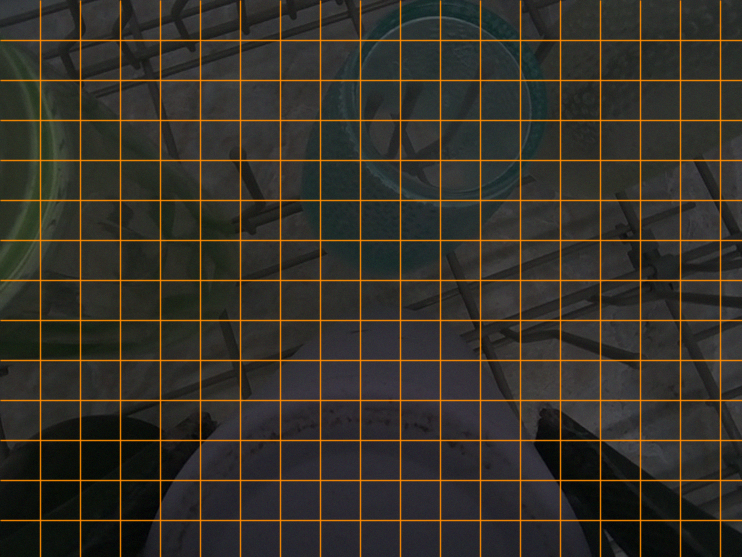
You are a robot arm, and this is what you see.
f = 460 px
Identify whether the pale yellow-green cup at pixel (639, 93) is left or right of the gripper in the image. Right.
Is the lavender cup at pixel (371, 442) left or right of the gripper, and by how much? Left 1 mm.
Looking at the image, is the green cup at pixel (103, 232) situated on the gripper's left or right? Left.
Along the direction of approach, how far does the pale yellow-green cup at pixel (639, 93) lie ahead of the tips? 83 mm.
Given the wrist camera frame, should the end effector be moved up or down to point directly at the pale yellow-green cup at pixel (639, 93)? Up.
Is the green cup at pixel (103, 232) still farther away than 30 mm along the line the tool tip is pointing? No.
